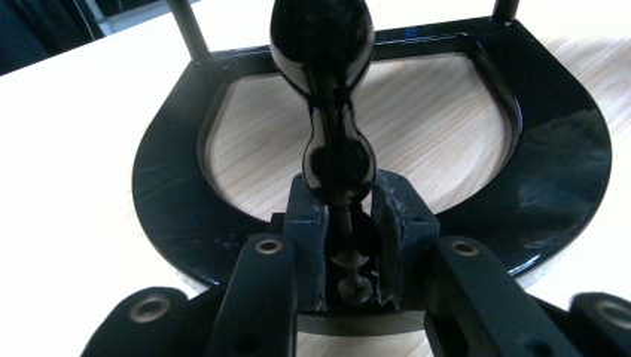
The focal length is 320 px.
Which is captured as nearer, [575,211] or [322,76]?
[322,76]

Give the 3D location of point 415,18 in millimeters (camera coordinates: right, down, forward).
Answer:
(95, -149, 298)

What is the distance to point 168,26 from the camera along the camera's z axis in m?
0.39

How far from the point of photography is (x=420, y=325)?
3.68 inches

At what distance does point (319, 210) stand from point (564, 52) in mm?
245

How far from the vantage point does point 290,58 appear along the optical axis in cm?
6.2

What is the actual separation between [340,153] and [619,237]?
0.13 m

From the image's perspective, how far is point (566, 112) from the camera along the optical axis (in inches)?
6.23

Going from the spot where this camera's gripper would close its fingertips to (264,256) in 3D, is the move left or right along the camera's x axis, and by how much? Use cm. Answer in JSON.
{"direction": "left", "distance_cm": 2.1}

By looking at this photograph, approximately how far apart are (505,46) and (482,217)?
0.525 ft

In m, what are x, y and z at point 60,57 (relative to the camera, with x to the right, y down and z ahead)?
(-0.292, -0.139, 0.368)

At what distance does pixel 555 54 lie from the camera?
0.22 m

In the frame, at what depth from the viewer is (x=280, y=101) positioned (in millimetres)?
233

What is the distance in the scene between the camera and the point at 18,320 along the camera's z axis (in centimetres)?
14.3

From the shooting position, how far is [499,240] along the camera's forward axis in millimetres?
99

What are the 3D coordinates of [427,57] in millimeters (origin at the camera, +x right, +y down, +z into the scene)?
(87, -93, 246)

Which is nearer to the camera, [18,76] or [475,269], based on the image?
[475,269]

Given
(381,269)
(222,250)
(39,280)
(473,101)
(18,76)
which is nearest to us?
(381,269)

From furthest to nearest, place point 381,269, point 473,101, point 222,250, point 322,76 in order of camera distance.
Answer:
point 473,101 > point 222,250 > point 381,269 > point 322,76

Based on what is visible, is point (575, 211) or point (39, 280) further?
point (39, 280)

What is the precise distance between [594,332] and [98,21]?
1652mm

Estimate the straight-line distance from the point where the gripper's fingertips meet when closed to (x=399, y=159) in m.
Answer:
0.07

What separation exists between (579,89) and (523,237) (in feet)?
0.40

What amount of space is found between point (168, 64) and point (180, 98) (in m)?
0.10

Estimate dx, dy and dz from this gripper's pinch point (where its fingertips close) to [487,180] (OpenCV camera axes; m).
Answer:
(0.075, -0.005, 0.046)

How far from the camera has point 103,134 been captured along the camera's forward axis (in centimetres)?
23.9

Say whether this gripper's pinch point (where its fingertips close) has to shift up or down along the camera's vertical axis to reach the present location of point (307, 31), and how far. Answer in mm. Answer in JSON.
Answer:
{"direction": "up", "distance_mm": 34}
